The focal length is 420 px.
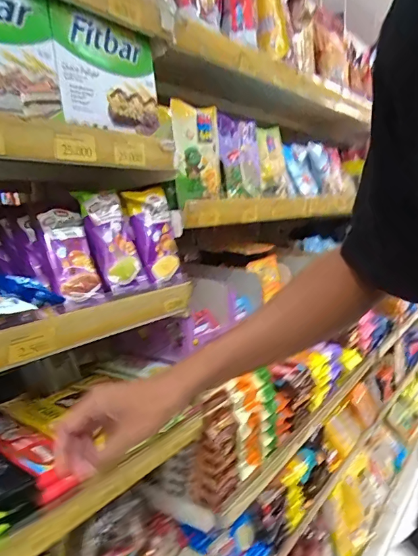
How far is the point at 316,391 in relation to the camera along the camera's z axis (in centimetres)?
93.9

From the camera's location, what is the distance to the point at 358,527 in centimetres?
123.6

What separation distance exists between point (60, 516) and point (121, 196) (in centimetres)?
39.6

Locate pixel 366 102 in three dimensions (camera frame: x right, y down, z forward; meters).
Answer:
(0.472, -0.524, 1.256)

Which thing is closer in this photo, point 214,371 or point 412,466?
point 214,371

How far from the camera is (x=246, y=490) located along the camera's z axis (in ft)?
2.372

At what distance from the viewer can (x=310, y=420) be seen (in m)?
0.931

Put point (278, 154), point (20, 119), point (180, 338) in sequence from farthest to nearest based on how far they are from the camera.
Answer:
point (278, 154) > point (180, 338) > point (20, 119)

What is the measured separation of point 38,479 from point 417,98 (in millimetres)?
503

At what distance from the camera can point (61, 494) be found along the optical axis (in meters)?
0.466

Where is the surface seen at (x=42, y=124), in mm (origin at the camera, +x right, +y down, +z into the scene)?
(-171, -158, 438)

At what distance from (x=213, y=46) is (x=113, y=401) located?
54.3 centimetres

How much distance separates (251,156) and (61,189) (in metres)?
0.333

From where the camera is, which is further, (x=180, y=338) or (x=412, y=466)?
(x=412, y=466)

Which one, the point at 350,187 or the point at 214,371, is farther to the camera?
the point at 350,187

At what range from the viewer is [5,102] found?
0.418m

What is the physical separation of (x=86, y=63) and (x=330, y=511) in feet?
3.916

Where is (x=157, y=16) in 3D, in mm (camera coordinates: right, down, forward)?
(-69, -348, 569)

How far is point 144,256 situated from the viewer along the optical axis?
56.7cm

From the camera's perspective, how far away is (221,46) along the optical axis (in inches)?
26.27

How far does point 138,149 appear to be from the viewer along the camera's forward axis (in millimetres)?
531

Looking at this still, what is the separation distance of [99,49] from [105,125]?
9.0cm

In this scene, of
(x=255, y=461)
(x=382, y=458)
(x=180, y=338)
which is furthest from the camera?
(x=382, y=458)
